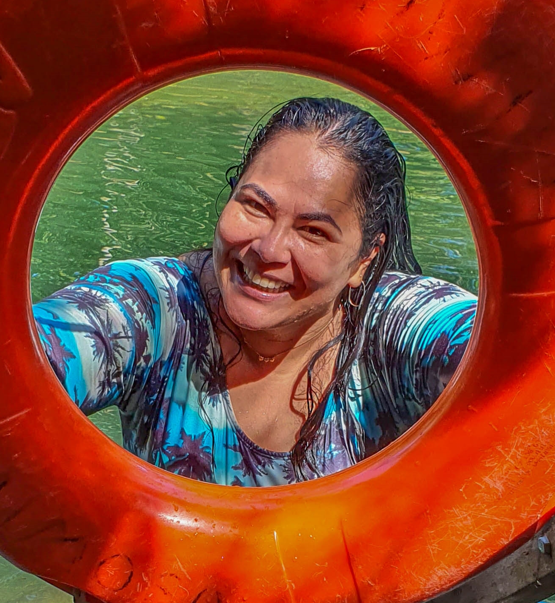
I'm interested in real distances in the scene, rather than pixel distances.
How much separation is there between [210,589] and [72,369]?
0.39 metres

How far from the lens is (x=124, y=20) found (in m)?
1.43

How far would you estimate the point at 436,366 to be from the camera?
1831 mm

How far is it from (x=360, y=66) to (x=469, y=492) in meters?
0.64

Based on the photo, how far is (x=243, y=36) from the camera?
1.48 metres

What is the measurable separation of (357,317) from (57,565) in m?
0.65

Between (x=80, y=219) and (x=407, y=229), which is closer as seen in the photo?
(x=407, y=229)

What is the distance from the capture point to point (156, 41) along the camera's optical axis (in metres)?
1.46

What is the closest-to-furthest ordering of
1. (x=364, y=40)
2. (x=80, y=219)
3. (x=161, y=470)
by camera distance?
(x=364, y=40)
(x=161, y=470)
(x=80, y=219)

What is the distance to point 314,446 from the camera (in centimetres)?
190

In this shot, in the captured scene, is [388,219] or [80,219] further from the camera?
[80,219]

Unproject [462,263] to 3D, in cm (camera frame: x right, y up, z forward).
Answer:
(72, 15, 443)

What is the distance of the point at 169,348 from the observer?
1.86m

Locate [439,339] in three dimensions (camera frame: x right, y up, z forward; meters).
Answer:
(0.26, -0.06, 1.82)

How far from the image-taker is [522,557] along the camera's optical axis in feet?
5.81

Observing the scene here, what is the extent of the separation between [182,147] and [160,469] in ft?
12.6

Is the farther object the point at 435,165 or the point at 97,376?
the point at 435,165

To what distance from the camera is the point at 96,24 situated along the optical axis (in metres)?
1.43

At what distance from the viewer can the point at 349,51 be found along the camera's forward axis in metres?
1.48

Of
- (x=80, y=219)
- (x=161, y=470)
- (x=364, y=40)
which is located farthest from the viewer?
(x=80, y=219)

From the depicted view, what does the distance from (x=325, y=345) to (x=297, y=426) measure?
0.15 meters

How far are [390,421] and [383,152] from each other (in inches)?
18.5

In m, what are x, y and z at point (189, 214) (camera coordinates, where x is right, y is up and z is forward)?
(-0.38, 0.38, 4.84)
